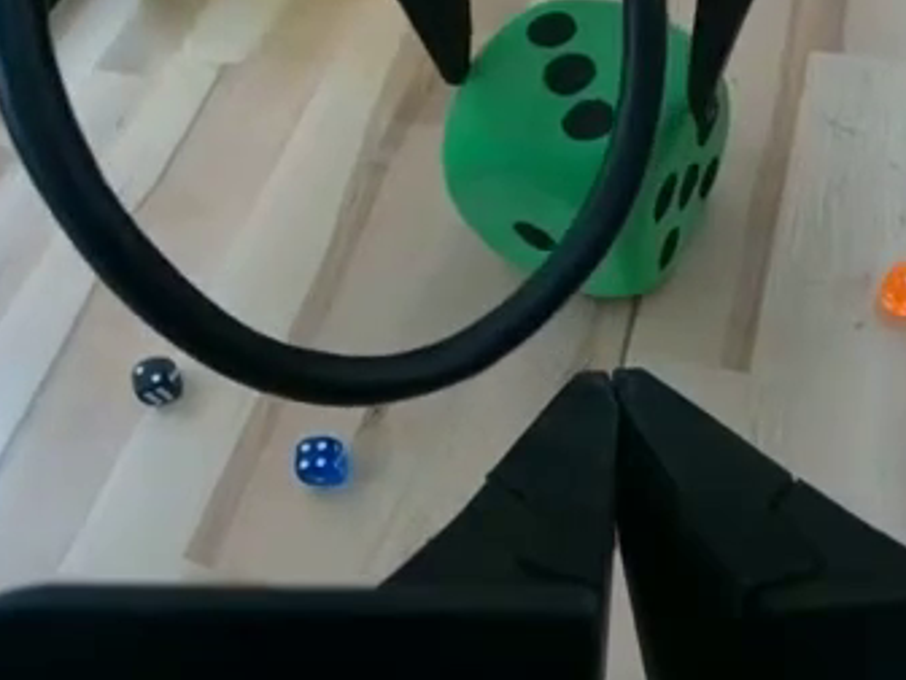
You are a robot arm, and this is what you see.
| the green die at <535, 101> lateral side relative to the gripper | left |
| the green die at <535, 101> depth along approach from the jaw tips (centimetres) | 18 |
